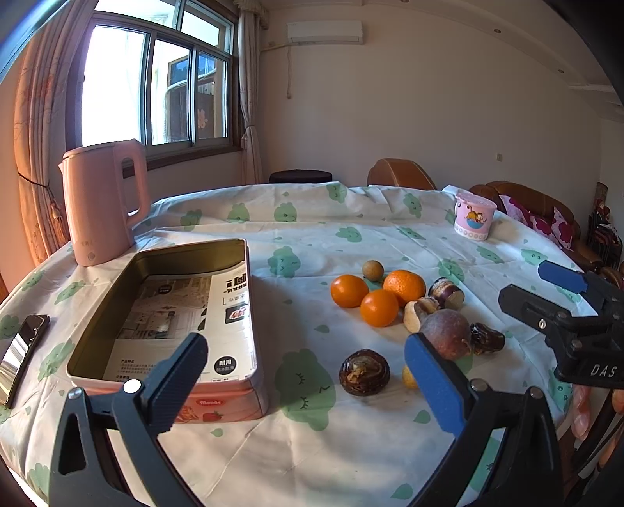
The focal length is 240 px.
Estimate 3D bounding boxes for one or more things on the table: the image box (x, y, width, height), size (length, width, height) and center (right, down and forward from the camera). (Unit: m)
- dark dried date: [339, 349, 51, 47]; [0.031, 0.030, 0.022]; [0.037, 0.087, 0.149] m

